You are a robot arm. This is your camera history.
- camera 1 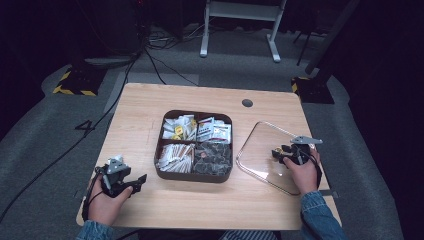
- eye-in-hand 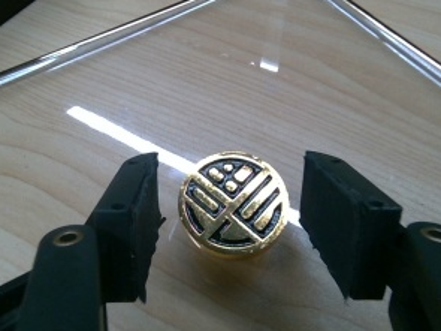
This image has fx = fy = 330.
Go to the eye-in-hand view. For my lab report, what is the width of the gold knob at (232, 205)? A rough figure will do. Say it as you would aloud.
One inch
